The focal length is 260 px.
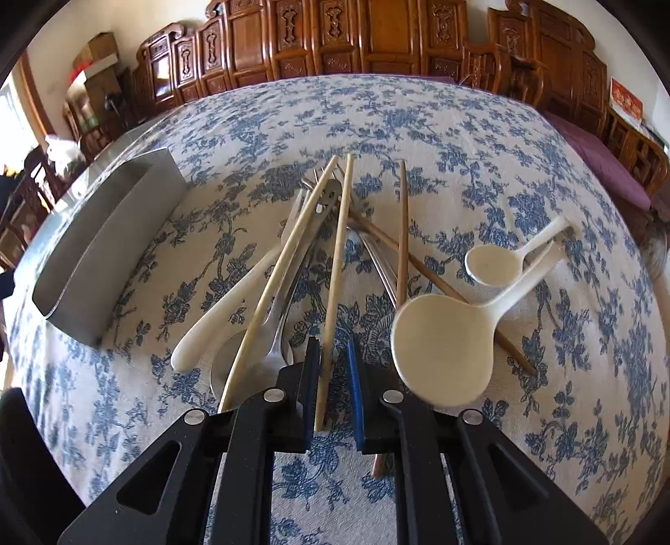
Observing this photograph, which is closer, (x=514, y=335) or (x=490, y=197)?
(x=514, y=335)

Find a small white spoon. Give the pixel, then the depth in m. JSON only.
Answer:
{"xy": [493, 264], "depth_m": 0.132}

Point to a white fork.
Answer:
(217, 315)

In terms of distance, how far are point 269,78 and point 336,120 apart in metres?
1.116

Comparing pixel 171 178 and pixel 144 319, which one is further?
pixel 171 178

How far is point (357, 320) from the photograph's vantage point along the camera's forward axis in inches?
5.50

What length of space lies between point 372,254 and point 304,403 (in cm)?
10.9

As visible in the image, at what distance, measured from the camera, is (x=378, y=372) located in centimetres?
9.4

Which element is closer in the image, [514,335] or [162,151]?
[514,335]

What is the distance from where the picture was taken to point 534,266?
116 mm

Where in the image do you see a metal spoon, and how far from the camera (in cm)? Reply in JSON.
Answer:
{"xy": [267, 360], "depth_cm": 12.8}

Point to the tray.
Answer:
[104, 246]

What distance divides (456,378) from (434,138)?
0.259 metres

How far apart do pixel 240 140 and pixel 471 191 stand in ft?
0.938

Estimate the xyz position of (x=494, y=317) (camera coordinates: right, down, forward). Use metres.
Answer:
(0.086, 0.019, 0.117)

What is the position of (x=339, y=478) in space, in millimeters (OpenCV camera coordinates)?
(3, 91, 95)

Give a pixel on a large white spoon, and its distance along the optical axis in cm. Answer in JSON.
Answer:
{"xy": [444, 348], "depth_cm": 10.6}

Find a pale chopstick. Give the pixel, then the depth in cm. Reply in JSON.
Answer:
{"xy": [337, 259], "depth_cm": 14.2}

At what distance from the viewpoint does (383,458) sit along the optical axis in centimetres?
9.8

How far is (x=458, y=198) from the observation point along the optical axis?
7.32 inches

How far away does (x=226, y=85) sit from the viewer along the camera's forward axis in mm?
1021

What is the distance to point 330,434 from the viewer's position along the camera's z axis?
10.8cm

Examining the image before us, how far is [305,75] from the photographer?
940 millimetres
